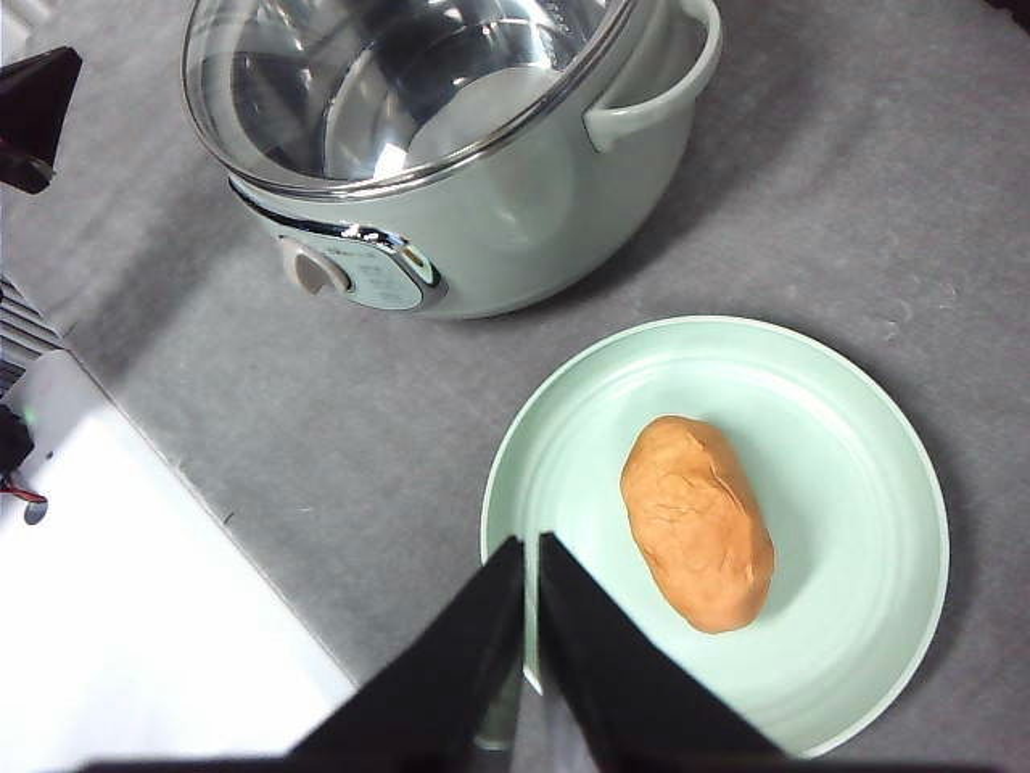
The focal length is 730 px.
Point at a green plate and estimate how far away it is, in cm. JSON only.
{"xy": [834, 459], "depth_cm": 33.3}
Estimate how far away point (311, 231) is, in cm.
33.4
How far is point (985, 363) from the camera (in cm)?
33.3
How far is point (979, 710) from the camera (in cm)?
28.9
